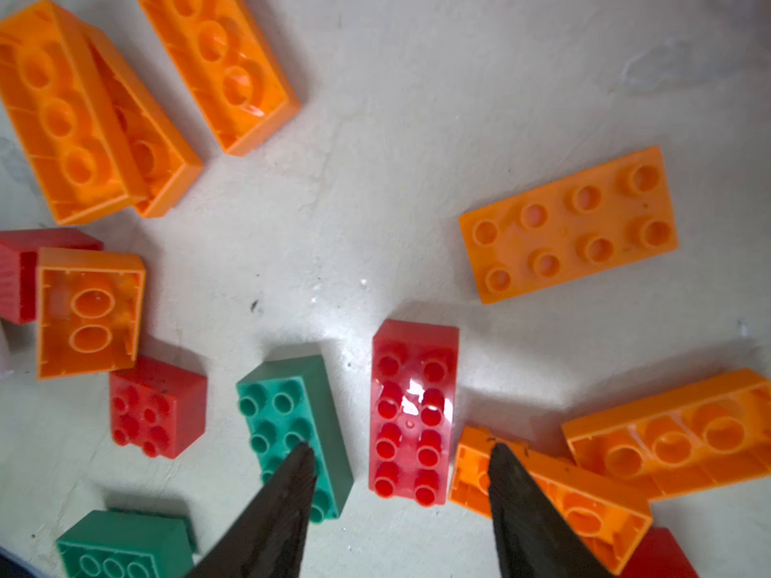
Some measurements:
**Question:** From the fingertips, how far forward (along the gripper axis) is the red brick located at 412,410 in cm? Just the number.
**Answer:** 3.0

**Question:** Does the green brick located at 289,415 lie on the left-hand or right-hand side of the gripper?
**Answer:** left

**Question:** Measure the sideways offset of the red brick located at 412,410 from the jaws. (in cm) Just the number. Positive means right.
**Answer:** +0.5

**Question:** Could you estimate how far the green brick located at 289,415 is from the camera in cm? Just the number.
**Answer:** 13.5

